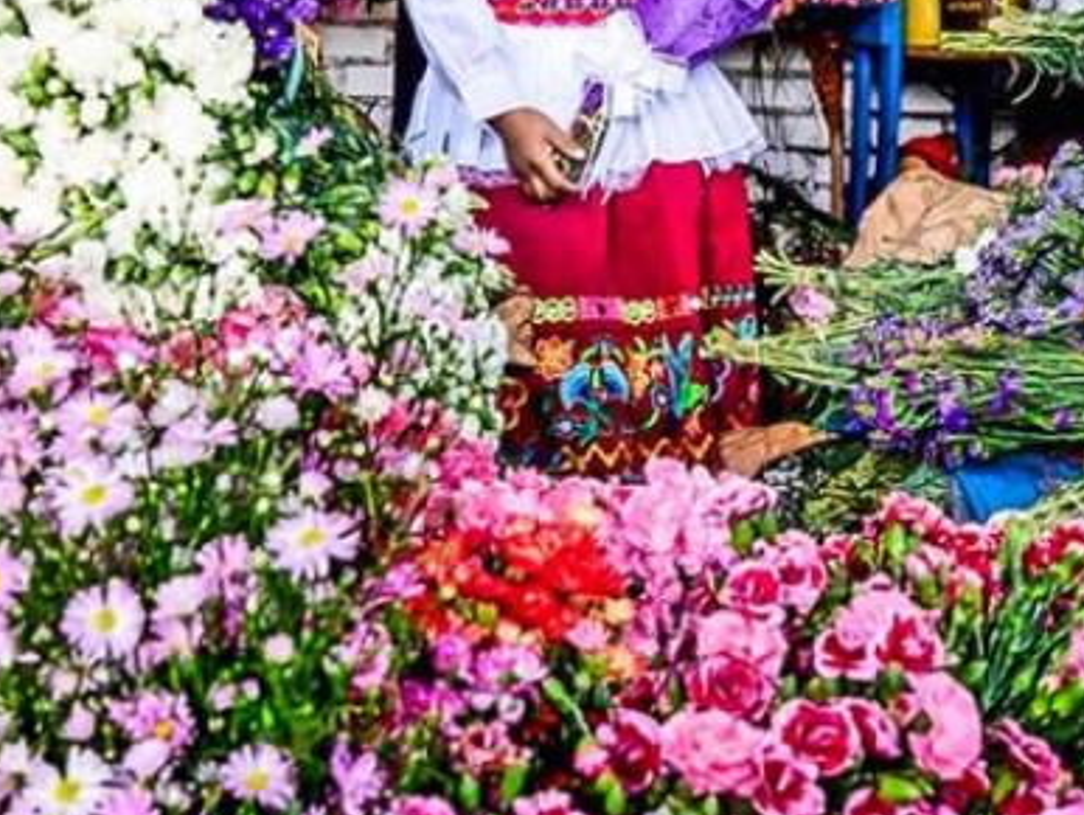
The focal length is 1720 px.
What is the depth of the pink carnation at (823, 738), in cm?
111.9
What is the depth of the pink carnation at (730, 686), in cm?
116.2
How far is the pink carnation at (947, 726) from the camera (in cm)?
114.2
